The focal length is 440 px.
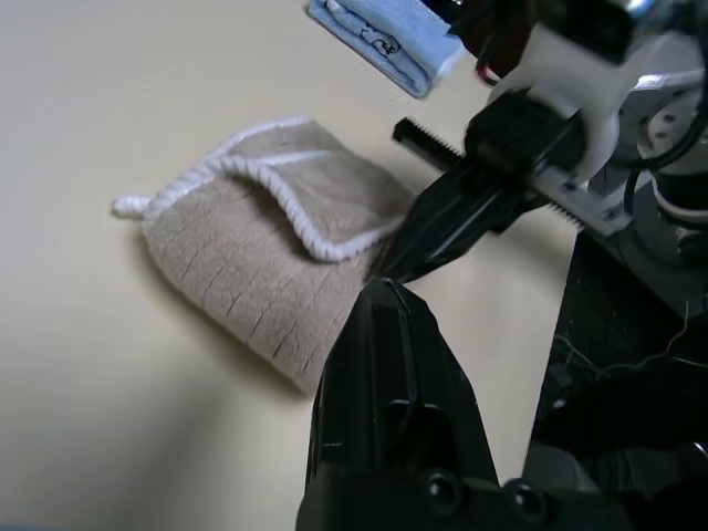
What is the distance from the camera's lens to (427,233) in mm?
214

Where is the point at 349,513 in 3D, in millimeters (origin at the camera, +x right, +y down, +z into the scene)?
(-1, 31, 54)

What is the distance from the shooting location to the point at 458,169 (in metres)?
0.234

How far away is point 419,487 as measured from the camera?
5.7 centimetres

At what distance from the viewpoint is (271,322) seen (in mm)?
191

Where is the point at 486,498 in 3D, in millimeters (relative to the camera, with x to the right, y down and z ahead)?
(18, 31, 58)

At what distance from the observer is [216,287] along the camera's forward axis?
19.4 centimetres

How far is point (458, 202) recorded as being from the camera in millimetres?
222

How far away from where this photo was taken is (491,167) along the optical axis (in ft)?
0.740

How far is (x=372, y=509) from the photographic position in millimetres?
55

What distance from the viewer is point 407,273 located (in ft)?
0.707
